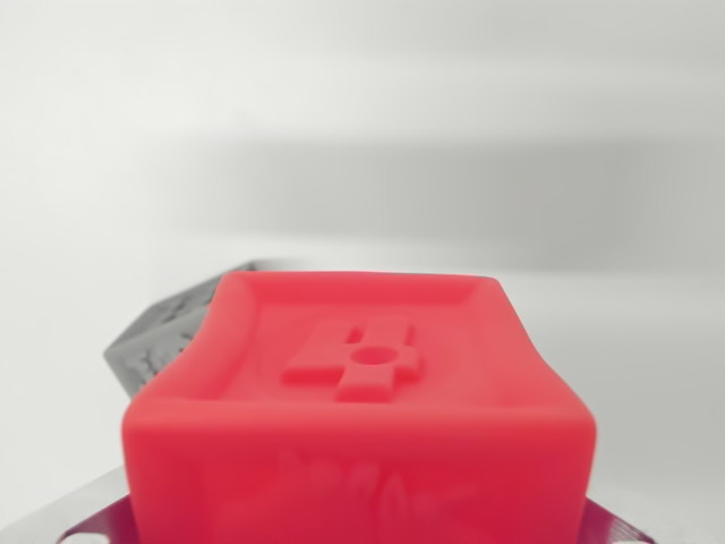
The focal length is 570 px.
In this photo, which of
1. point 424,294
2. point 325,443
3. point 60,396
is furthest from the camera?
point 60,396

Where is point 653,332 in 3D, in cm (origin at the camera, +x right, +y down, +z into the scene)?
(13.6, 2.8, 27.9)

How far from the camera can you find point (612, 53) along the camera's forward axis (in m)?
0.243

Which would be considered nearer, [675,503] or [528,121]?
[528,121]

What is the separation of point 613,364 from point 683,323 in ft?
0.124

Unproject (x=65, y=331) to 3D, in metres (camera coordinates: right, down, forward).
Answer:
(-0.147, 0.028, 0.278)

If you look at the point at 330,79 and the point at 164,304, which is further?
the point at 164,304

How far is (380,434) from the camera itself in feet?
0.221

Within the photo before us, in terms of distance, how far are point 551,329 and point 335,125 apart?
0.459 ft

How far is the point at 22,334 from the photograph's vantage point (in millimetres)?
279

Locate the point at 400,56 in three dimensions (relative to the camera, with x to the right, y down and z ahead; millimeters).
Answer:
(12, -92, 243)

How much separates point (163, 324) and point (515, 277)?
6.20 inches

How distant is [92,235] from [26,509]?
0.524 ft

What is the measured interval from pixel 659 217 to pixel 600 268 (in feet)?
0.111

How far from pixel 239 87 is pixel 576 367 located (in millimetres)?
205

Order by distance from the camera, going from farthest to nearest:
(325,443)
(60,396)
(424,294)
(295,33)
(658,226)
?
(60,396) > (658,226) > (295,33) > (424,294) > (325,443)

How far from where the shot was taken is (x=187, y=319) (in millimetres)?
222

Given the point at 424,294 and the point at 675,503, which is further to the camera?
the point at 675,503

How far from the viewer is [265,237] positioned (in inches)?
10.43

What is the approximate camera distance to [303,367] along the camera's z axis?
79 mm

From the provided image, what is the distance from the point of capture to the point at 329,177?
0.844 feet

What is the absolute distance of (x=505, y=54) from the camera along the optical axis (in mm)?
243

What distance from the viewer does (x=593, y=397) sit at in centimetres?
28.8
